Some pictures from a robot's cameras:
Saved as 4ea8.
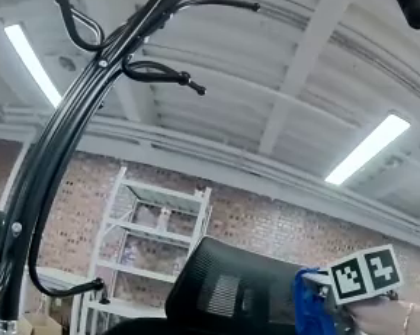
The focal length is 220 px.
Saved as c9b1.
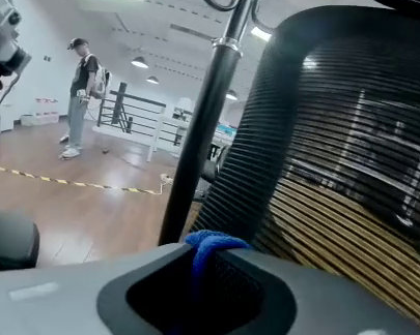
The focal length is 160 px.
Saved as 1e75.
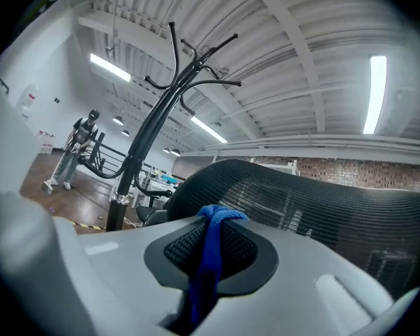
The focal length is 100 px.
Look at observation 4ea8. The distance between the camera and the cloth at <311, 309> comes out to 0.31 m.
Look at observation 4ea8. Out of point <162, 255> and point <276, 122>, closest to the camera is point <276, 122>.
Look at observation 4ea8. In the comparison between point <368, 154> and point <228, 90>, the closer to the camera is point <368, 154>.
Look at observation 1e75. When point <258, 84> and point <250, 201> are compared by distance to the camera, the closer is point <250, 201>.
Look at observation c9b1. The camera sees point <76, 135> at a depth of 1.66 m.
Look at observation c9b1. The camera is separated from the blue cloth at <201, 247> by 0.10 m.
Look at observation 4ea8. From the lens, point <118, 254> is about 2.73 m away.
